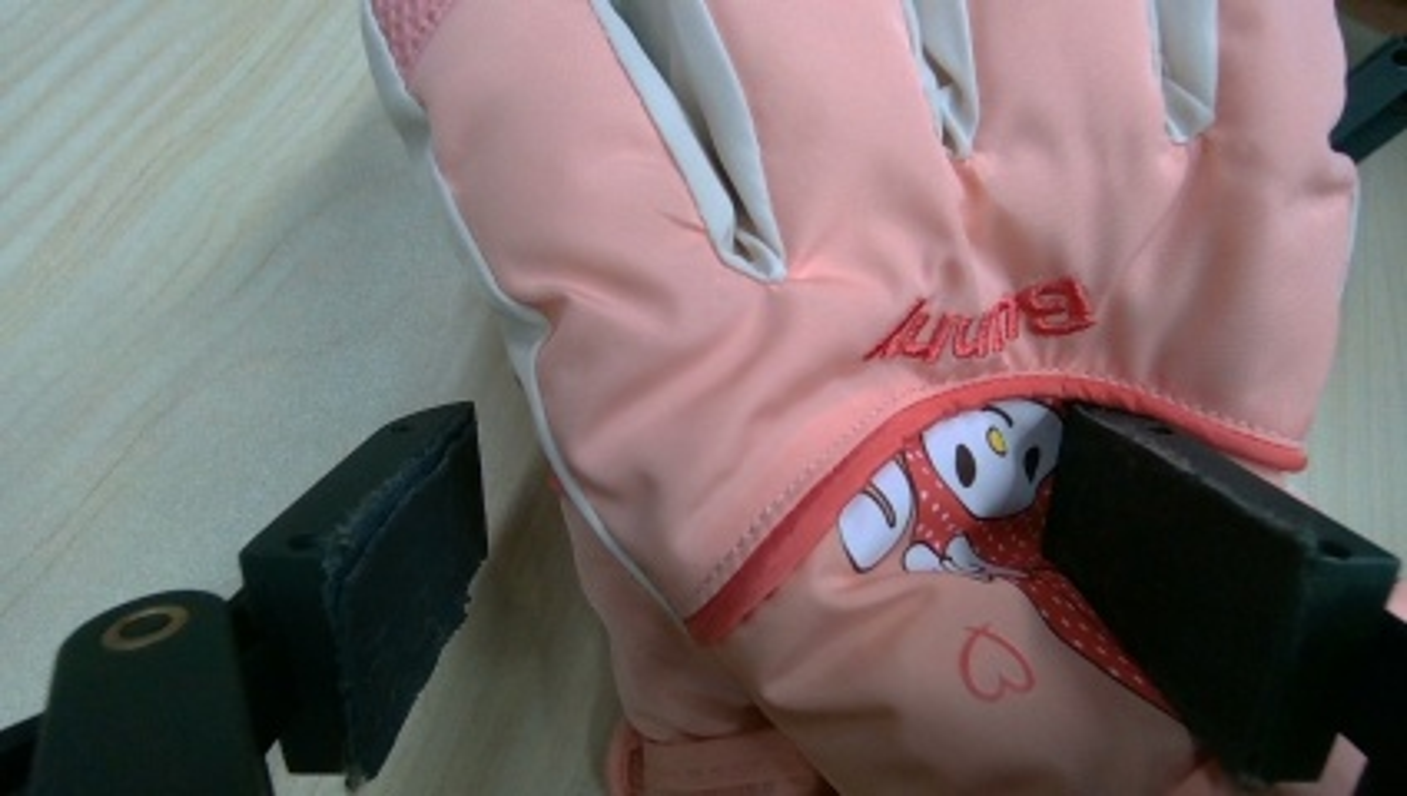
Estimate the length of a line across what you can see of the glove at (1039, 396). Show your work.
Physical span ≈ 8.8 cm
Edge pixels: (529, 396), (1315, 396)
Apparent span = 1315 - 529 = 786 px
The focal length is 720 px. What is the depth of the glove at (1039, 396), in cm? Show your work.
Distance = focal length · physical span / apparent span = 720 · 8.8 / 786 = 8.1 cm
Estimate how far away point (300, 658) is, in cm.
6.3
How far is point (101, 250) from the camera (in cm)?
12.1
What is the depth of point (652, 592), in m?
0.074
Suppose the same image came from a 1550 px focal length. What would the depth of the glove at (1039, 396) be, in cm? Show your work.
Distance = focal length · physical span / apparent span = 1550 · 8.8 / 786 = 17.4 cm
